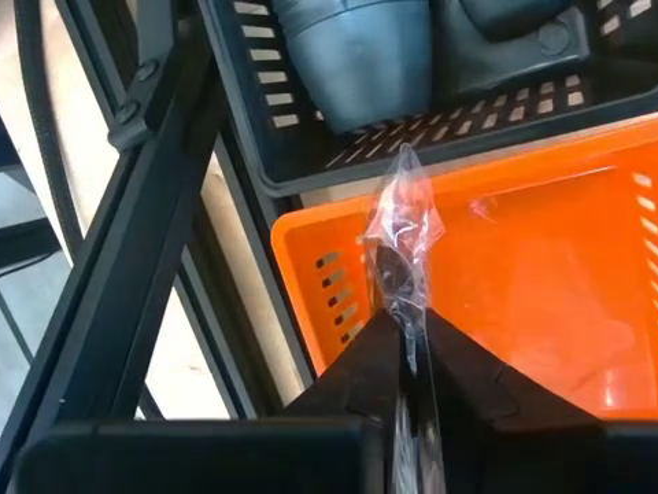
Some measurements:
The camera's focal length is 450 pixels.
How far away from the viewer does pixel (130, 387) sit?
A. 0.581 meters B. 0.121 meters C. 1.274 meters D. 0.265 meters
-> B
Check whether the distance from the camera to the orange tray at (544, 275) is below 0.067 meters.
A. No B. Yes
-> A
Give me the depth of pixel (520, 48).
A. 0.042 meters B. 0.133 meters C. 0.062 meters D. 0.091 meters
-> B
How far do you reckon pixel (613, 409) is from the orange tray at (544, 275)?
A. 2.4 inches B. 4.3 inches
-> A
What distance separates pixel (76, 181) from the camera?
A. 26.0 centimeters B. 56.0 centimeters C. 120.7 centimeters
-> A
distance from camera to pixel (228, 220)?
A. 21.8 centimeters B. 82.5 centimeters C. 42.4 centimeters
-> A
